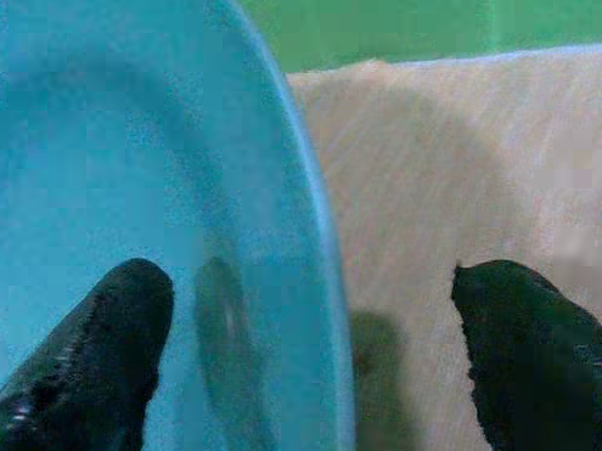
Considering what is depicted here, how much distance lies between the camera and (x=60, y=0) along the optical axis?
137 millimetres

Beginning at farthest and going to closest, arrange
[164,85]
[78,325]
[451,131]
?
[451,131], [164,85], [78,325]

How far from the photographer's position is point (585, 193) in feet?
0.475

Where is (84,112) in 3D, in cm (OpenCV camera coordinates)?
(-6.4, -3.3, 14.2)

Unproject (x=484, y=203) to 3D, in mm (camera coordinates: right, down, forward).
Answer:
(56, -7, 153)

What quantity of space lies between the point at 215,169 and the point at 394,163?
0.094m

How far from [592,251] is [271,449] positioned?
0.330ft

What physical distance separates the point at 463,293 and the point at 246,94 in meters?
0.056

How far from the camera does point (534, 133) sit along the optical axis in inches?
6.60

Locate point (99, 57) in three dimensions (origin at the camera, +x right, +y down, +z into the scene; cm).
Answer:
(-5.5, -4.6, 13.3)

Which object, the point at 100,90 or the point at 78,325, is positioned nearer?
the point at 78,325

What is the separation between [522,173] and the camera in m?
0.157

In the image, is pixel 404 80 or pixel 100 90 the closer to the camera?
pixel 100 90

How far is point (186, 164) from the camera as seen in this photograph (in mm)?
115

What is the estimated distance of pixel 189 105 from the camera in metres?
0.108

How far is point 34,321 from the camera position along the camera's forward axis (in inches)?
5.74

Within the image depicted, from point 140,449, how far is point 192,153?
0.204 ft

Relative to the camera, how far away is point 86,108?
0.141m

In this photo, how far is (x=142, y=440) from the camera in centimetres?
7.9

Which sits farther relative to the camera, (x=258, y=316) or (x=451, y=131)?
(x=451, y=131)

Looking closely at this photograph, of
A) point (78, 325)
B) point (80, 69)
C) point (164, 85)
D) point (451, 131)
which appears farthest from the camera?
point (451, 131)

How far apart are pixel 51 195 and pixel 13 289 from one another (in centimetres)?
3.4

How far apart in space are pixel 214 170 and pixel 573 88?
0.140 m
